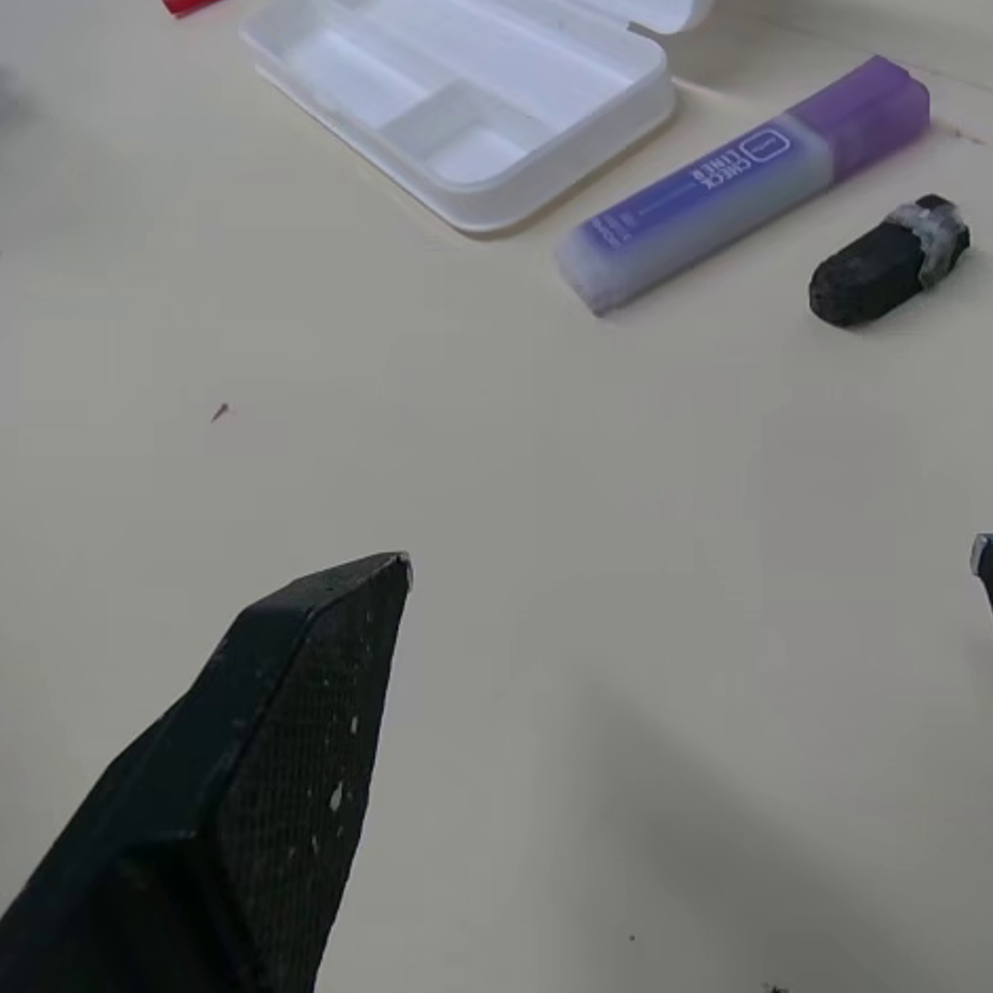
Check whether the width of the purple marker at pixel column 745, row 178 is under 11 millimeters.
No.
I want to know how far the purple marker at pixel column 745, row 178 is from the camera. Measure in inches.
8.9 inches.
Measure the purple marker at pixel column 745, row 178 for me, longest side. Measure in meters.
0.115 meters.
